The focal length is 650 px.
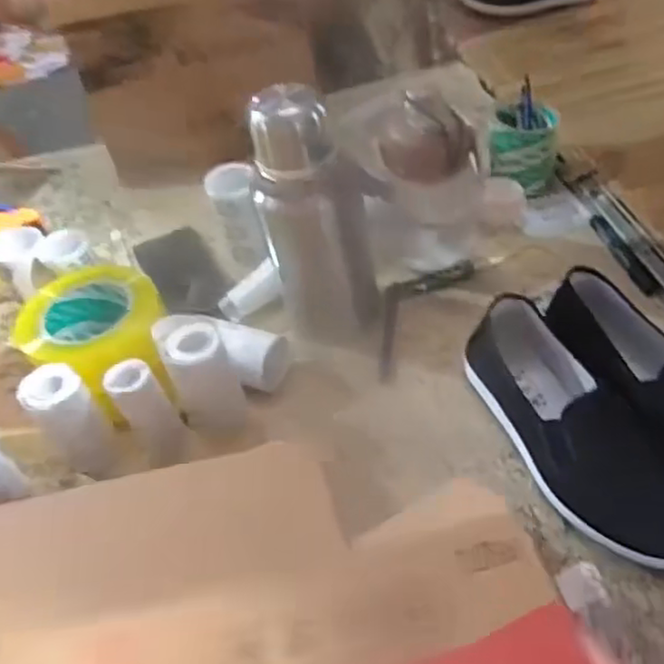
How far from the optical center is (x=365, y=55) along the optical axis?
2343mm

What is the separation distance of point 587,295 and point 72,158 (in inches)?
37.16

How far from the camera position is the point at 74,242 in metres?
0.73

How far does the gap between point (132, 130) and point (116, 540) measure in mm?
636

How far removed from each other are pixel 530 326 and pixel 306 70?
1.835 ft

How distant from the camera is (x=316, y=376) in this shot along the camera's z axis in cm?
65.3

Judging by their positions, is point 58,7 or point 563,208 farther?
point 58,7

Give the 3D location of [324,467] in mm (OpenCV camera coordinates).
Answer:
(-5, 119, 564)

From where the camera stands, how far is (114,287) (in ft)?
2.25

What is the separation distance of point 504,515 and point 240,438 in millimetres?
268

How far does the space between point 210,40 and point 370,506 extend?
26.87 inches

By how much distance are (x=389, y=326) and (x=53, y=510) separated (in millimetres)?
350

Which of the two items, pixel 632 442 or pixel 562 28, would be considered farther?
pixel 562 28

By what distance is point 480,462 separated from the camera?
0.56 meters

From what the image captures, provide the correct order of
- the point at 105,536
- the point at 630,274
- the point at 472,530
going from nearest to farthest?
the point at 472,530 → the point at 105,536 → the point at 630,274

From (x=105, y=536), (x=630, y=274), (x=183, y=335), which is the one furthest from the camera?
(x=630, y=274)

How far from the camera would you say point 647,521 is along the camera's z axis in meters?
0.47

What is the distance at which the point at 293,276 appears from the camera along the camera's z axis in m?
0.65

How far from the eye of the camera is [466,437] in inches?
23.04

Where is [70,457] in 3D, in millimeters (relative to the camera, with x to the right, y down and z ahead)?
(-235, 115, 622)

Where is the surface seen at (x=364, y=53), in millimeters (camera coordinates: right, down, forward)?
(124, -967, 2339)

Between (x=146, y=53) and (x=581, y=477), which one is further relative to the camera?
(x=146, y=53)

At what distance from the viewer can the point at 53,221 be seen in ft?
3.12
